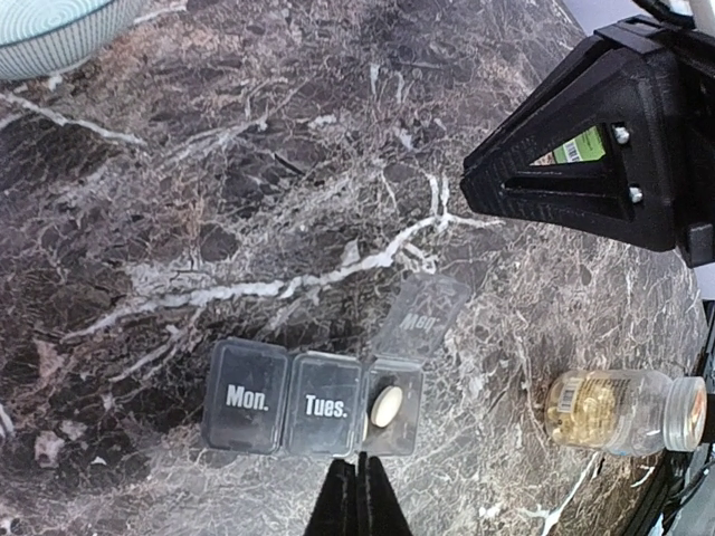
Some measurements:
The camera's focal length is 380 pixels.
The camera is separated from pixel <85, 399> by 4.6in.
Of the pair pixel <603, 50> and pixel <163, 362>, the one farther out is pixel <163, 362>.
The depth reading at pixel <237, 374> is 4.8in.
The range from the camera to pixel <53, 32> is 3.2in.
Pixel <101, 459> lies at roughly 4.5in from the camera.
